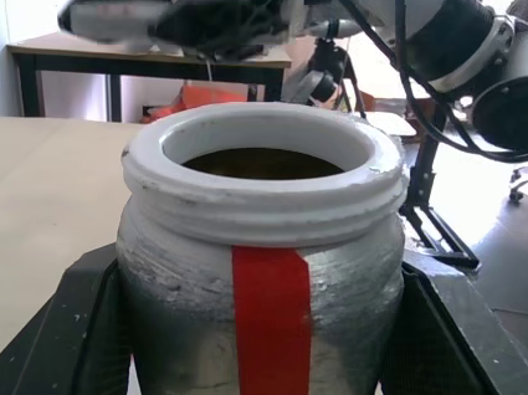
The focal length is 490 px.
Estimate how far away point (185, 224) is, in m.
0.06
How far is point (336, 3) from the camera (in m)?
0.30
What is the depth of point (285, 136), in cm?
8.7
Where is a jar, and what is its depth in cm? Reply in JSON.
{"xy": [261, 236], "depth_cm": 6.2}
